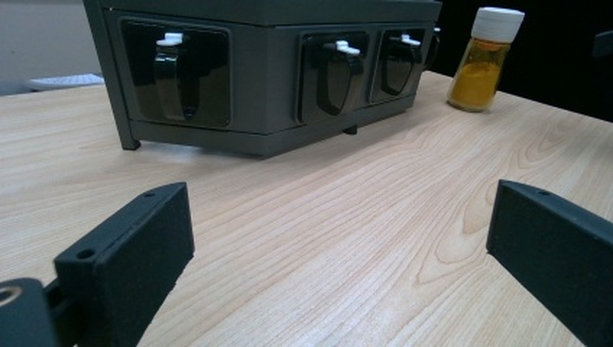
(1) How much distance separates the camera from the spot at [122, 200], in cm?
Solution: 26.9 cm.
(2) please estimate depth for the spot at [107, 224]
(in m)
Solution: 0.071 m.
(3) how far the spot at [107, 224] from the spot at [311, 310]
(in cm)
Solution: 15.3 cm.
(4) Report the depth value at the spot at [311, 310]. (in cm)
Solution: 19.6 cm.
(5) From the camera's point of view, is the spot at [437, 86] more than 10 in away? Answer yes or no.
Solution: Yes.
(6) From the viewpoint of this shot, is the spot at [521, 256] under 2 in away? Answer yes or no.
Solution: No.
